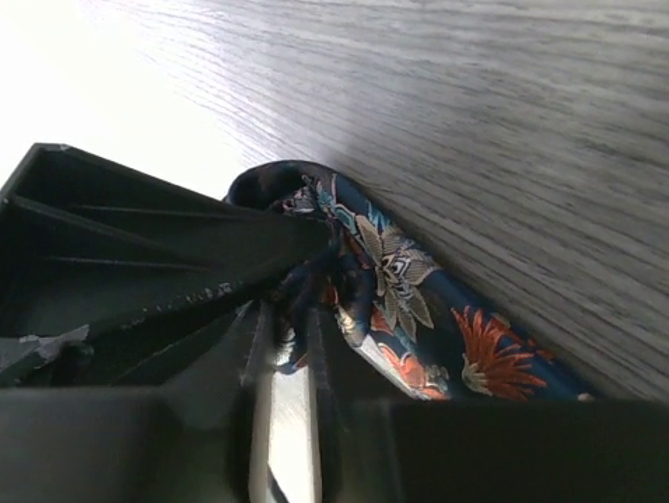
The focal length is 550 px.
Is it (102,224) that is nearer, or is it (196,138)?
(102,224)

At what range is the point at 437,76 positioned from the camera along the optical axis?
11.3 centimetres

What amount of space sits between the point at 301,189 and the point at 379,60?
5.2 centimetres

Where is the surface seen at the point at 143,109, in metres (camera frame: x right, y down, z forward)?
(-0.137, -0.101, 0.382)

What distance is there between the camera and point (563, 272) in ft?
0.33

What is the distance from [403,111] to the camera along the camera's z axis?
0.13 m

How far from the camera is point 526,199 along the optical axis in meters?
0.10

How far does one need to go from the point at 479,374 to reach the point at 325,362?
3.7 cm

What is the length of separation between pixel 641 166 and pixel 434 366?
6.3cm

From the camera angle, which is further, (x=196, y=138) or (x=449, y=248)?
(x=196, y=138)

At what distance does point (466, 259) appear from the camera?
123 millimetres

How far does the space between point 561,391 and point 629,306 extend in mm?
21

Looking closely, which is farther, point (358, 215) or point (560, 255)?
point (358, 215)

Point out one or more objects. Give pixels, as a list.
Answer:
- tie [412,304]

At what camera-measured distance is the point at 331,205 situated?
0.16 metres

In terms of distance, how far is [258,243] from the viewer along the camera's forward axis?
0.14 metres

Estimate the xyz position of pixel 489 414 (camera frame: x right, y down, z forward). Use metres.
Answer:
(0.009, 0.010, 0.034)

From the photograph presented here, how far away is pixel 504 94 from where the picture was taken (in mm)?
99
